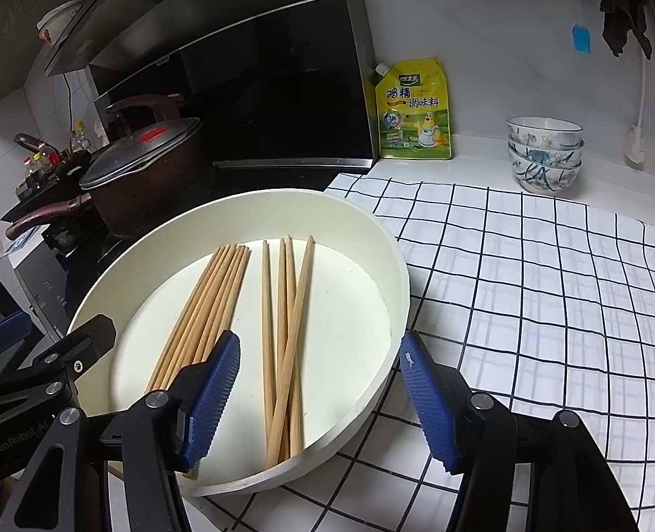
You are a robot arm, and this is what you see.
The distance from the camera to the round cream tray at 399,274 is 0.203 m.
Pixel 271,403 and the round cream tray at 399,274 are 0.125 m apart.
Relative to the camera, the black-and-white checked cloth at 548,300 sits at a depth of 0.249 m.
In camera coordinates, the yellow seasoning bag at 413,110 has a depth of 0.479 m.
